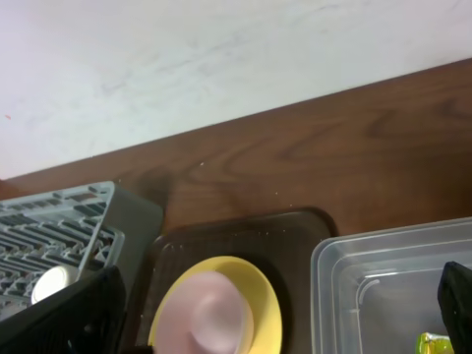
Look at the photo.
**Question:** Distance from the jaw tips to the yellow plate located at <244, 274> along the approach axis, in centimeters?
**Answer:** 23.6 centimeters.

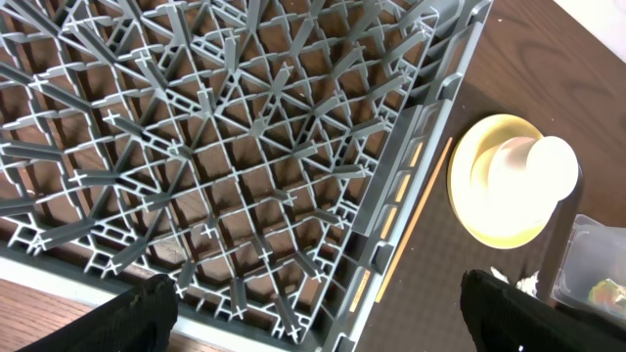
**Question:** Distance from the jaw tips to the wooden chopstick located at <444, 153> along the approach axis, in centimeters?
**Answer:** 32.9 centimeters.

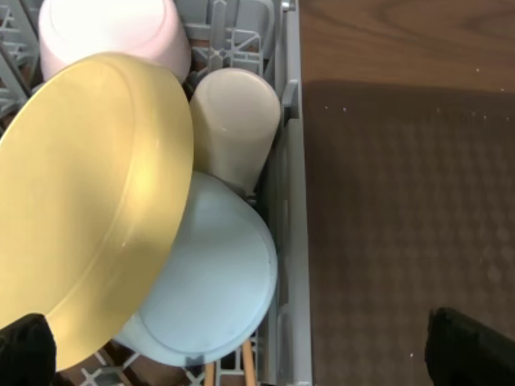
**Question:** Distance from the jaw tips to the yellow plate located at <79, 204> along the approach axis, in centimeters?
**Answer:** 9.9 centimeters.

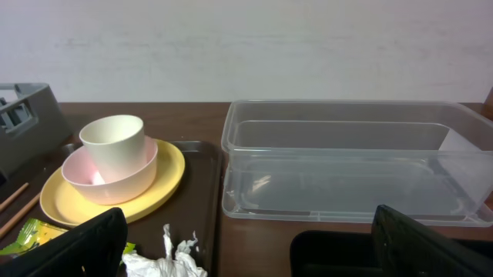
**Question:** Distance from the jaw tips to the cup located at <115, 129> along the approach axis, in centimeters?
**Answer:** 23.3 centimeters.

